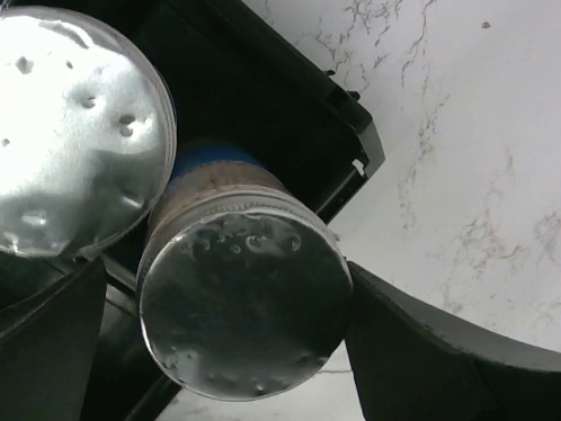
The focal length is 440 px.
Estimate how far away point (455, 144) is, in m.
0.264
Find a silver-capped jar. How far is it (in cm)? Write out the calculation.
Pixel: (43, 117)
Endpoints: (42, 7), (42, 256)
Apparent size = 256 - 7 = 249 px
Real size ~ 5.5 cm
Distance = focal length * real size / apparent size = 440 * 5.5 / 249 = 9.7 cm
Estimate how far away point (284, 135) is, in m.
0.254
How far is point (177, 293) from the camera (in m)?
0.112
